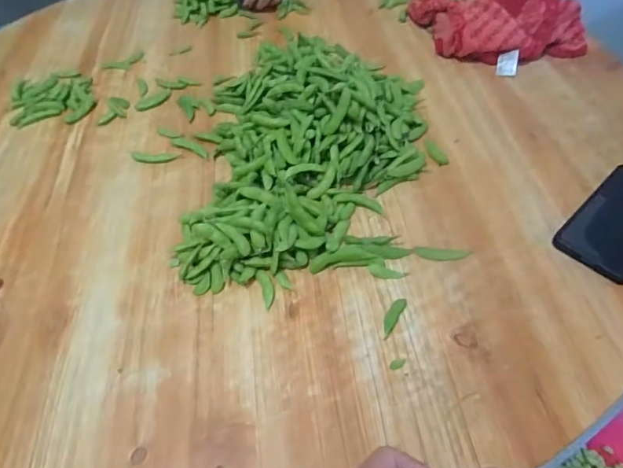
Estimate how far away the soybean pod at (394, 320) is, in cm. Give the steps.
Edges: (405, 298), (383, 337)
Actual span ~ 4.3 cm
Span in pixels = sqrt((405 - 383)**2 + (337 - 298)**2) = 45 px
Focal length ~ 440 px
Distance = focal length * actual span / span in pixels = 440 * 4.3 / 45 = 42.0 cm
